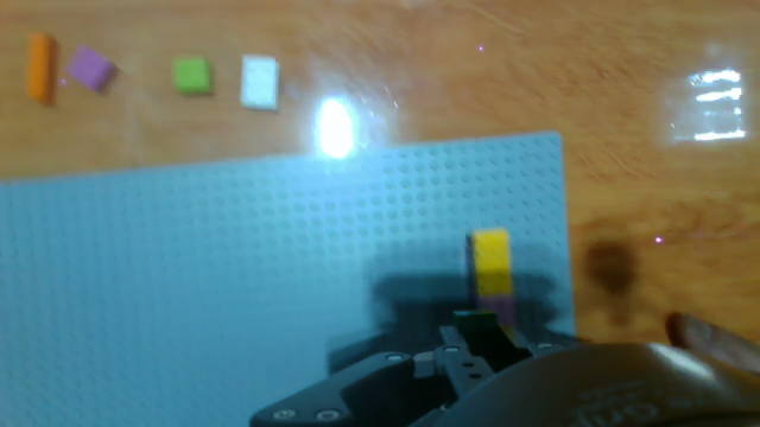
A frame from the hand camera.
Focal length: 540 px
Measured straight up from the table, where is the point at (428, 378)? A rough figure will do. It's 149 millimetres up.
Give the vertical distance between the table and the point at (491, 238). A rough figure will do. Its height is 18 millimetres.
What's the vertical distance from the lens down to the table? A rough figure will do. The camera is at 280 millimetres.
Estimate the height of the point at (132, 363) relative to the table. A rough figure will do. It's 0 millimetres up.
